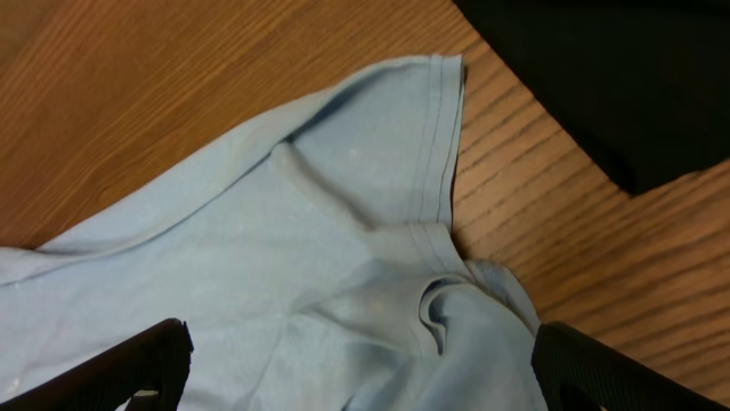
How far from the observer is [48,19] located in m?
0.310

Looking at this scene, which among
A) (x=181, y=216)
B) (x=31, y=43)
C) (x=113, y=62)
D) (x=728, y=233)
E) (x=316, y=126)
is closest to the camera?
(x=728, y=233)

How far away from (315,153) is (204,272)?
0.351ft

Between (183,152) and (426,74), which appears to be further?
(183,152)

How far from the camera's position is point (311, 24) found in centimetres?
22.2

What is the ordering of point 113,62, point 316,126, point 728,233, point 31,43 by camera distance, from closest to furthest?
point 728,233 < point 316,126 < point 113,62 < point 31,43

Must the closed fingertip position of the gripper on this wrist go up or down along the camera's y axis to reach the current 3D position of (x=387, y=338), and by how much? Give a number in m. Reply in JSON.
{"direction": "down", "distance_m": 0.036}

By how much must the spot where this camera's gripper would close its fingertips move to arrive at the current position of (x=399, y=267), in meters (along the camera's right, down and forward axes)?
(0.019, -0.003, 0.090)

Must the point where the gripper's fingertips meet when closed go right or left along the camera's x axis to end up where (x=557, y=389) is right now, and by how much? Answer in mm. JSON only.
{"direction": "right", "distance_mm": 45}

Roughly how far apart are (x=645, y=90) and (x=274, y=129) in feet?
0.597

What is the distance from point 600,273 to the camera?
0.536 feet

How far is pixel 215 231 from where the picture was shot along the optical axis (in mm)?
237

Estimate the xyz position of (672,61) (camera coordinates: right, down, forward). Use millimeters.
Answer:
(132, -61, 156)

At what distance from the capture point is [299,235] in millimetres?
216

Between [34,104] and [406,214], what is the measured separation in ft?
1.096

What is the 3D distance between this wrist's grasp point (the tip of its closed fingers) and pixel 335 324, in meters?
0.115

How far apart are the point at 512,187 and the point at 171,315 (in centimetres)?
22.6

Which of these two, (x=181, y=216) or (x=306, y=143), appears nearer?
(x=306, y=143)

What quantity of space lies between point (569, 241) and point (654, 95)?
72mm

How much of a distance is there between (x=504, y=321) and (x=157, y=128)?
9.93 inches

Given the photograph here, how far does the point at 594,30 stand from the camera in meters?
0.167

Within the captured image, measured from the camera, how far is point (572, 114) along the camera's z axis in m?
0.169

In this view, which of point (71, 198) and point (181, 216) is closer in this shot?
point (181, 216)

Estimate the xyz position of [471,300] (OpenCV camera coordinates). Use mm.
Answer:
(51, 45, 171)

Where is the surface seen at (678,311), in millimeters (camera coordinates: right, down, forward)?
(132, 45, 153)

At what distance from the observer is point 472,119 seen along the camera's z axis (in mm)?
186

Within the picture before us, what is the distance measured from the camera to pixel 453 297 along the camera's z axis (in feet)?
0.573
